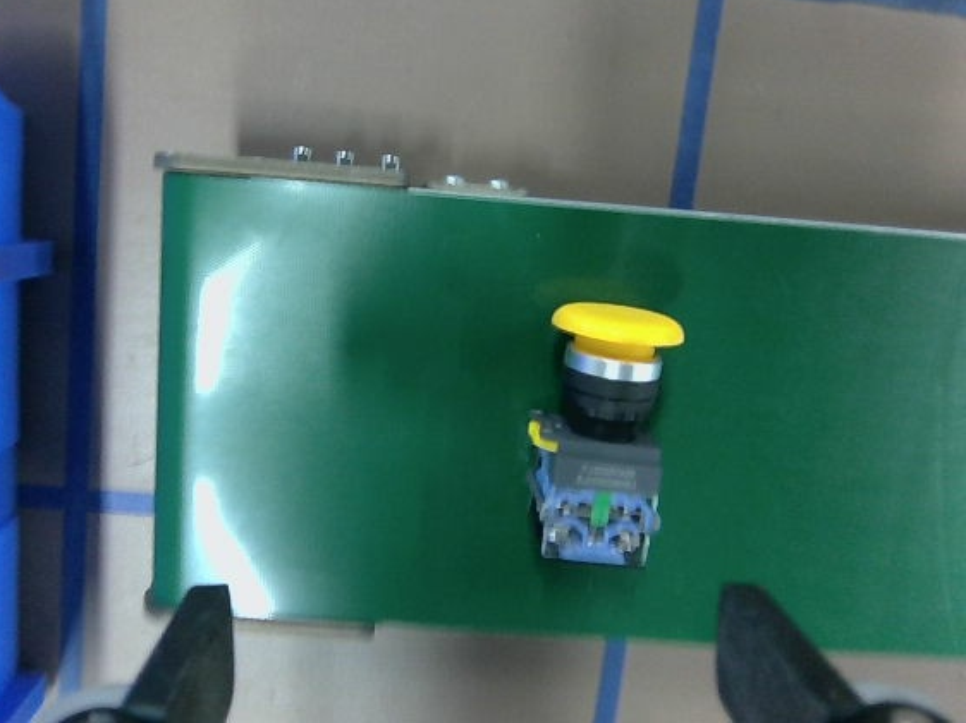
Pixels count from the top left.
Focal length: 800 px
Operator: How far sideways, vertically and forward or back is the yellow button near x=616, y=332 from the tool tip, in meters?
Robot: About 0.049 metres right, 0.041 metres up and 0.097 metres forward.
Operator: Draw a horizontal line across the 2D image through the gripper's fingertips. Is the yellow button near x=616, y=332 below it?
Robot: No.
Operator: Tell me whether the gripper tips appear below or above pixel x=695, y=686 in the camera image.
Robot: The gripper tips appear above pixel x=695, y=686 in the camera image.
